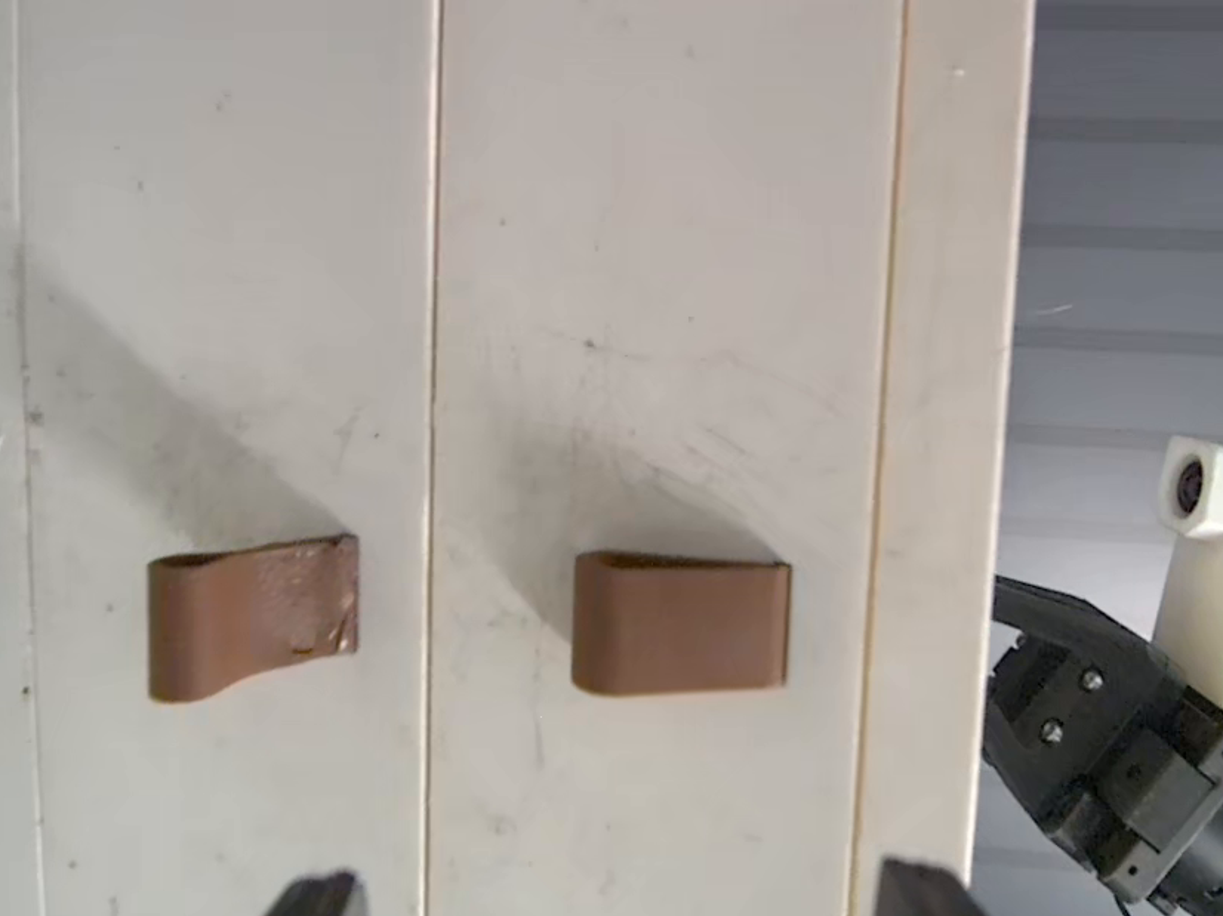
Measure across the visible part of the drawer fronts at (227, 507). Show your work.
True span ≈ 7.5 cm
Edge pixels: (30, 504), (426, 512)
Span in the image = √((426 - 30)² + (512 - 504)²) = 396 px
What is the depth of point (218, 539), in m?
0.179
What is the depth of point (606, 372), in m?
0.167
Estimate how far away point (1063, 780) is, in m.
0.329
